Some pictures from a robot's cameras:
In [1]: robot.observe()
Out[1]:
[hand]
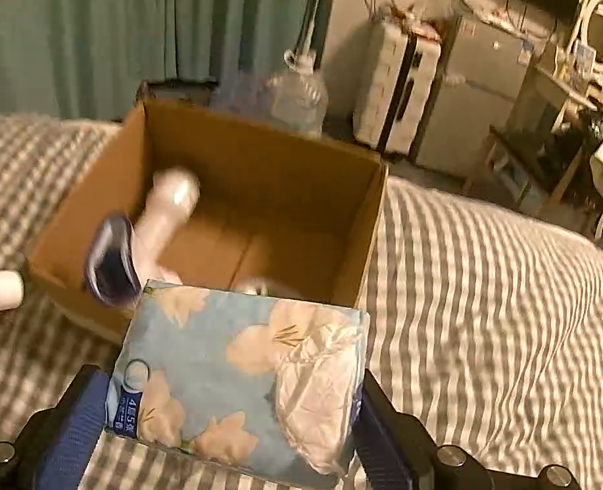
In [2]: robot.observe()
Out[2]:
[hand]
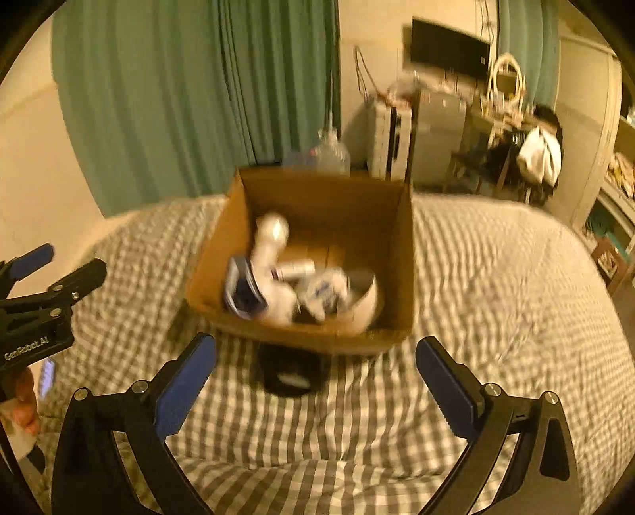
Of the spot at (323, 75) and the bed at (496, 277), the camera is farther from the spot at (323, 75).
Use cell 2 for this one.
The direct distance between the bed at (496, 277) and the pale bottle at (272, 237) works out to 13.3 inches.
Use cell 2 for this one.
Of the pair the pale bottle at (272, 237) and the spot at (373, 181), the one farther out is the pale bottle at (272, 237).
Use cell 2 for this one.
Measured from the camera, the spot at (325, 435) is 8.3 inches away.
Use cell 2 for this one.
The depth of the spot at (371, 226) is 13.7 inches.
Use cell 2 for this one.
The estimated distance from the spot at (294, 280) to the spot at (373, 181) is 6.2 inches.
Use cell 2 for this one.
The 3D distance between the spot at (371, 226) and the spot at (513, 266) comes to 10.1 inches.
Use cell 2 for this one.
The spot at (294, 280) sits 12.2 inches from the camera.
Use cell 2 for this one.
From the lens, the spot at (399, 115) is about 53.9 inches away.
